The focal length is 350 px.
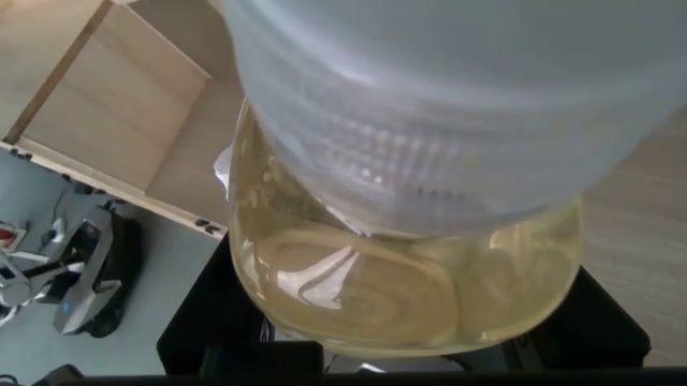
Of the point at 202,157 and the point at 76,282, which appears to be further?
the point at 76,282

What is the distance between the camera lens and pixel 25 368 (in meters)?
1.971

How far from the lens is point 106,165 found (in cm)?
74.2

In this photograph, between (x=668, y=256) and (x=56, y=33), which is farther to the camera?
(x=56, y=33)

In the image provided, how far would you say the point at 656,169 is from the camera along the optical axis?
36.5 cm

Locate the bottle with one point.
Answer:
[408,247]

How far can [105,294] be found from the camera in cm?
173.1

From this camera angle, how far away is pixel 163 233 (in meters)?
1.929

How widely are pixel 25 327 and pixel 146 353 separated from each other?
116.2cm

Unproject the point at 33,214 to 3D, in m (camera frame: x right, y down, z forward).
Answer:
(-2.366, 0.179, 2.642)

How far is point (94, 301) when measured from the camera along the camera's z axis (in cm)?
169.5

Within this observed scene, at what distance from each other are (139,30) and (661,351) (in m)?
0.969

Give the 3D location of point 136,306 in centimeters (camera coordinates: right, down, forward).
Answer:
(-106.8, 59.4, 179.4)

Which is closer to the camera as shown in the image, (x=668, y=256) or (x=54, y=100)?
(x=668, y=256)

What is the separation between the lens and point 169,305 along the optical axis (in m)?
1.697

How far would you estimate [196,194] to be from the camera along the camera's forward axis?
0.719m

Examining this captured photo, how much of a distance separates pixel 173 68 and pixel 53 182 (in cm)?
266.8

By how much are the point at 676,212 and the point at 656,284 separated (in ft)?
0.251
